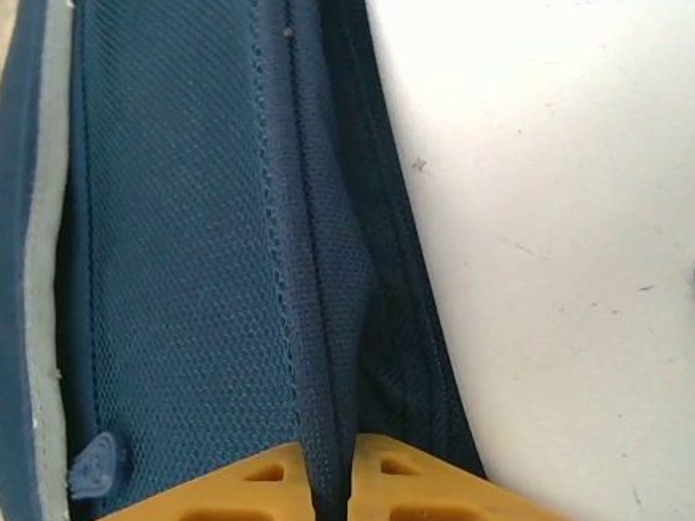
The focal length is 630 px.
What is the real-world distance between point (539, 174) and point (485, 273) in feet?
0.05

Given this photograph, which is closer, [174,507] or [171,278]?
[174,507]

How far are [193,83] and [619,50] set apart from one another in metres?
0.08

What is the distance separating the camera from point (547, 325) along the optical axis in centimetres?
8.0

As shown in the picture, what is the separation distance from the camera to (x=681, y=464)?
0.228 feet

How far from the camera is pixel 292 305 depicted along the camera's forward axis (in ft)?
0.28

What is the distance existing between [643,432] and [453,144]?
44 millimetres

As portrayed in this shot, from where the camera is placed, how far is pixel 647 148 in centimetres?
7.1

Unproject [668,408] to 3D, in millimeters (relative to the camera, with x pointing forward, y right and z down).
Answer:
(70, 35, 16)

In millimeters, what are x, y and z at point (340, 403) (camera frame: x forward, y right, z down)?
(84, -1, 19)

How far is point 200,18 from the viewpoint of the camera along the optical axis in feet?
0.40

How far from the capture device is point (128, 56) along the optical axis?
0.14m

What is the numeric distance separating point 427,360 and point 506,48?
1.82 inches

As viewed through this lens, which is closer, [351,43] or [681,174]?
[681,174]

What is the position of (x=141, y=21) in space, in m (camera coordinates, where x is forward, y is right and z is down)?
(0.137, -0.046, -0.053)

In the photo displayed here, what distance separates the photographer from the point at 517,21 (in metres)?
0.08

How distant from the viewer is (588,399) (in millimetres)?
77

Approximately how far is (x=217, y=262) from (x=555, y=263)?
0.06 metres

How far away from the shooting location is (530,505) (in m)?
0.07

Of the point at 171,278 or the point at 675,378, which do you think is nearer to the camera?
the point at 675,378
